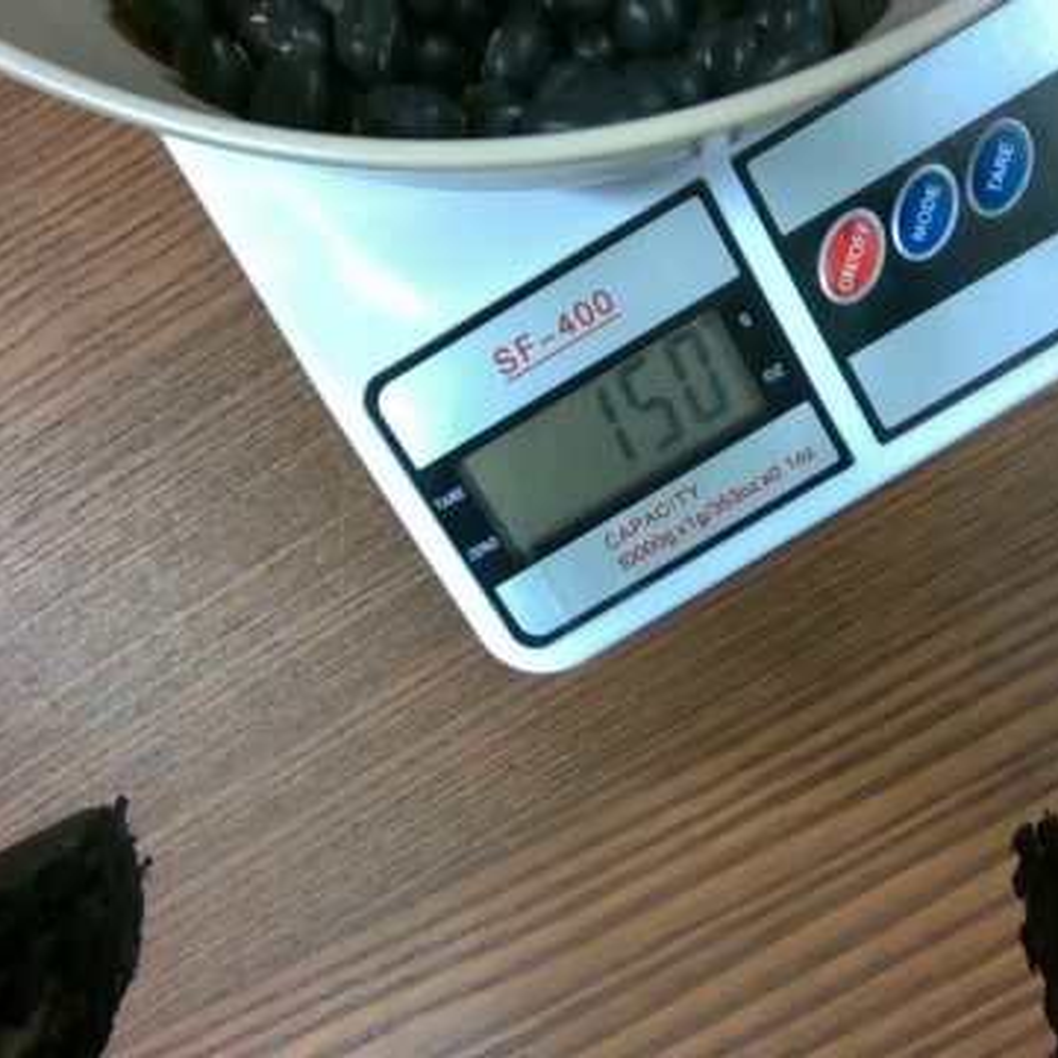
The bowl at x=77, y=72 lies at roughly 7.8 centimetres from the camera.
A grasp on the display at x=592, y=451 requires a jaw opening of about 2.0 centimetres.
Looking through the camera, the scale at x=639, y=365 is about 16.3 centimetres away.
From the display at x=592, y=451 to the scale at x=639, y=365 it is 1.7 centimetres.
